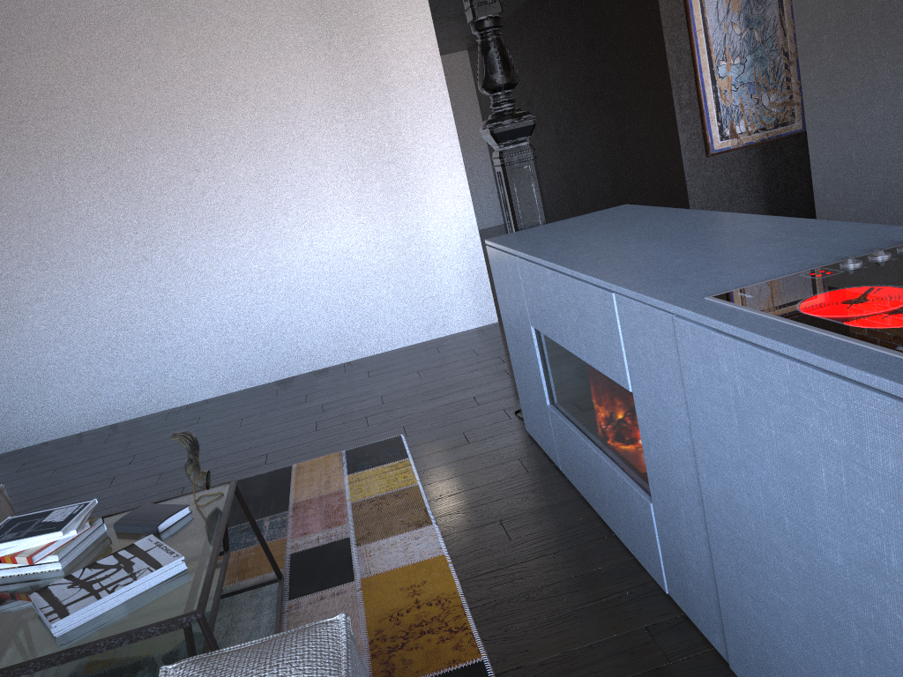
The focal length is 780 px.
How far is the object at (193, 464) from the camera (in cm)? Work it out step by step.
Edge pixels: (183, 431), (210, 504)
Real span ≈ 22.4 cm
Span in pixels = √((210 - 183)² + (504 - 431)²) = 78 px
Depth = focal length · real span / span in pixels = 780 · 22.4 / 78 = 224.0 cm
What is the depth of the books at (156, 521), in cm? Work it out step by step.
Edge pixels: (121, 517), (187, 517)
Real span ≈ 18.7 cm
Span in pixels = 187 - 121 = 66 px
Depth = focal length · real span / span in pixels = 780 · 18.7 / 66 = 221.0 cm
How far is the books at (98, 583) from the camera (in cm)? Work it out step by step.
Edge pixels: (43, 622), (180, 554)
Real span ≈ 36.6 cm
Span in pixels = √((180 - 43)² + (622 - 554)²) = 153 px
Depth = focal length · real span / span in pixels = 780 · 36.6 / 153 = 186.6 cm
